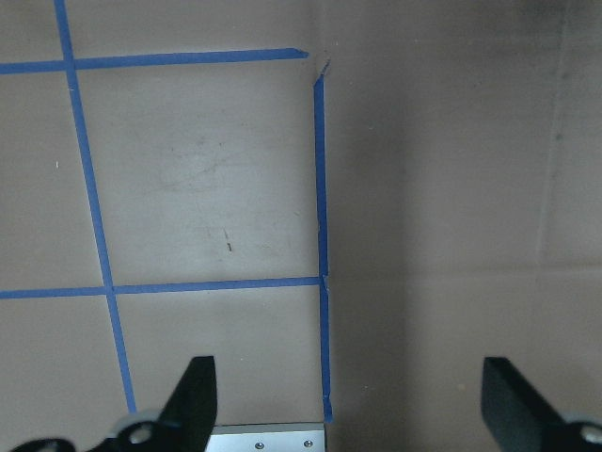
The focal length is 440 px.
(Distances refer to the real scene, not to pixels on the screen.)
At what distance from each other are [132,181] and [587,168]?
472mm

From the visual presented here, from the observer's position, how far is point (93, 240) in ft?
1.538

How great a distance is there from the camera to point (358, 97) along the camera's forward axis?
0.431m

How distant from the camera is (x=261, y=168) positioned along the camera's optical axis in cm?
45.0

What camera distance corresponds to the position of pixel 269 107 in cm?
43.2

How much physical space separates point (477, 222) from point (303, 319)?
219 mm

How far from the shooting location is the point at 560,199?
466mm

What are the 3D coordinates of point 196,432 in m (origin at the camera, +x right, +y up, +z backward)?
(-0.029, -0.053, -0.113)

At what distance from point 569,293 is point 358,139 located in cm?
30.1

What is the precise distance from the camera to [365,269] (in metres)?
0.484

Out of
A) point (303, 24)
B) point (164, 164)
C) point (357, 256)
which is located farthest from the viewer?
point (357, 256)

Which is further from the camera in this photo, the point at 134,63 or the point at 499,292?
the point at 499,292

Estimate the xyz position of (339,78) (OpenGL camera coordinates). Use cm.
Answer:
(2.9, 14.2, -42.6)

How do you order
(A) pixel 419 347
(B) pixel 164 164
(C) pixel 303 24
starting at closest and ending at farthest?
1. (C) pixel 303 24
2. (B) pixel 164 164
3. (A) pixel 419 347

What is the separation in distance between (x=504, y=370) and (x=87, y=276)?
1.525ft

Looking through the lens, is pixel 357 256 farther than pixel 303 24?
Yes

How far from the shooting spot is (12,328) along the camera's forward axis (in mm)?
498

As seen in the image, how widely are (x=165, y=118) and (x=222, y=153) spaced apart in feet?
0.211

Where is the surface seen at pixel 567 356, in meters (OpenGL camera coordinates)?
(0.309, -0.157, -0.523)

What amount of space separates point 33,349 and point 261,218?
312mm

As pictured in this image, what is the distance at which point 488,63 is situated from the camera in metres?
0.425

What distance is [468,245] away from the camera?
47.9 centimetres
